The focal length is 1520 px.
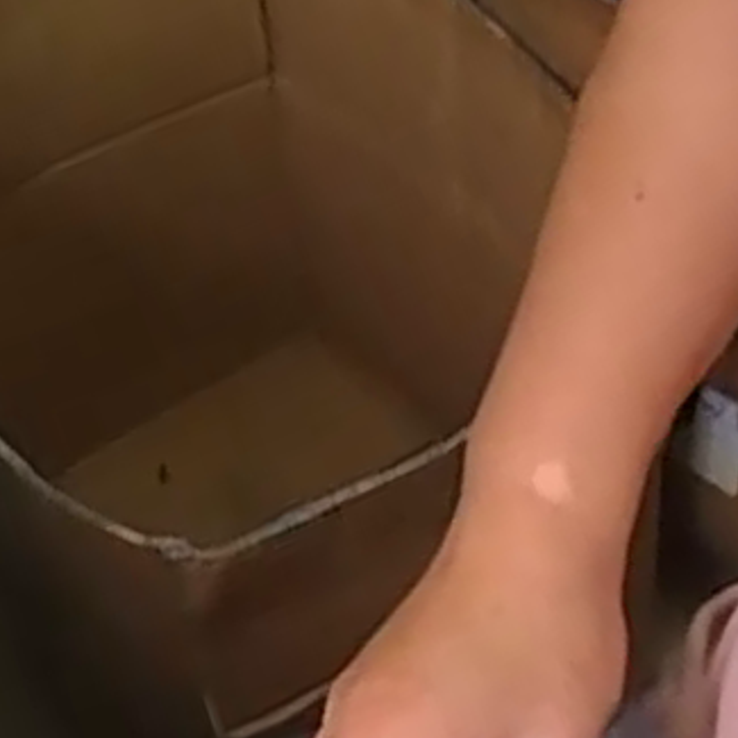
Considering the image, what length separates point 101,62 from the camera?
1142 mm

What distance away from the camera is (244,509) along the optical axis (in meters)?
1.37

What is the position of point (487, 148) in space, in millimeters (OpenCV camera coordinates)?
(80, -149, 1024)

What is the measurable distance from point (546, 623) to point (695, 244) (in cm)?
11.2

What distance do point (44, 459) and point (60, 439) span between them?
2.2 cm

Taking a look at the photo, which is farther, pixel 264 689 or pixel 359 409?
pixel 359 409

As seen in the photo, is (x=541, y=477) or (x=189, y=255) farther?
(x=189, y=255)

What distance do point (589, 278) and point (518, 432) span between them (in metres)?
0.05

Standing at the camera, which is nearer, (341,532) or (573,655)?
(573,655)

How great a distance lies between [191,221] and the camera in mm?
1288

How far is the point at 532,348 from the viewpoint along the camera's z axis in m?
0.42

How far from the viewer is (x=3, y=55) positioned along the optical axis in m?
1.09

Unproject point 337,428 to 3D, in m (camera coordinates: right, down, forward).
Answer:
(-0.029, 0.054, 1.406)

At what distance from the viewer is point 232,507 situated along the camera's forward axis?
1.36 metres

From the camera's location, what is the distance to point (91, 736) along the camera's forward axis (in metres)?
1.17

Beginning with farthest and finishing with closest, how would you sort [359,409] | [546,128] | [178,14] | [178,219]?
[359,409] → [178,219] → [178,14] → [546,128]

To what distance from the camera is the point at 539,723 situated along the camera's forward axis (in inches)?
15.47

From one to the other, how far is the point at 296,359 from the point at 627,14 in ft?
3.23

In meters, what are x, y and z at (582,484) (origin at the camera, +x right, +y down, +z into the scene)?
(0.057, 0.031, 0.411)

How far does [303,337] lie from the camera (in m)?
1.40

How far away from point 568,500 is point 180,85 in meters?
0.86

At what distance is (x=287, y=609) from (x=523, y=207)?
0.34 meters

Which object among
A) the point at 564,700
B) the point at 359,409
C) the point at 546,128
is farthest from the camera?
the point at 359,409
